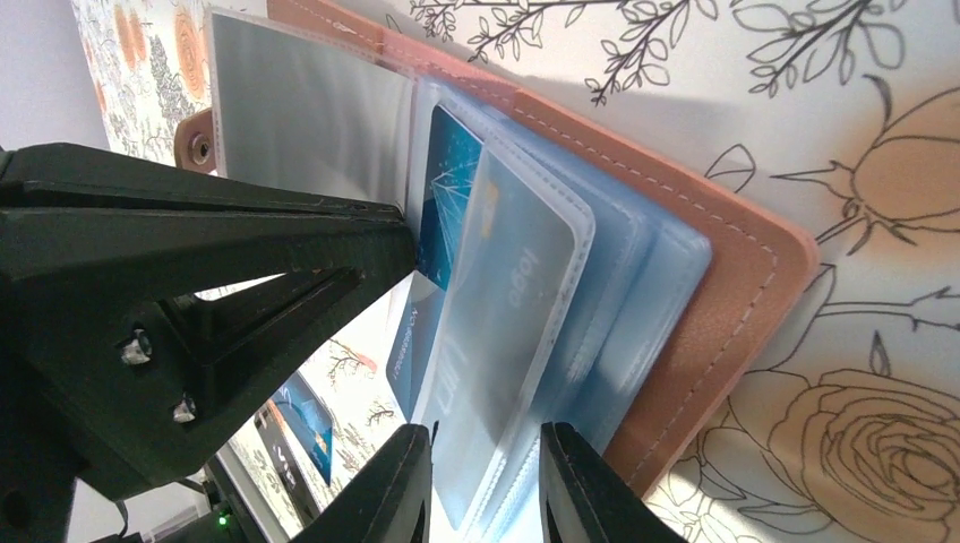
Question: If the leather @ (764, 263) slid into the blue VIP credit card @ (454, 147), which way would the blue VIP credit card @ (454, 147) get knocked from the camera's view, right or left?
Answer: left

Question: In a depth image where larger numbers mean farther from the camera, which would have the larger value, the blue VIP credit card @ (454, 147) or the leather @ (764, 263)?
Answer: the blue VIP credit card

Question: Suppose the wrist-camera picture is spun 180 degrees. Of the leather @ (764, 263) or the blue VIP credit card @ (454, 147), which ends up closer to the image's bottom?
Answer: the blue VIP credit card

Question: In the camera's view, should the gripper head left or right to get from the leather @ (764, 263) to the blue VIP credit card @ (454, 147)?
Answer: left

